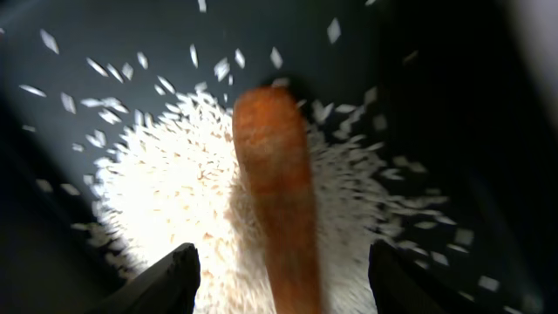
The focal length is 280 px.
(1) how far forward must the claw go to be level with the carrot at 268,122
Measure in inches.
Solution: 0.8 inches.
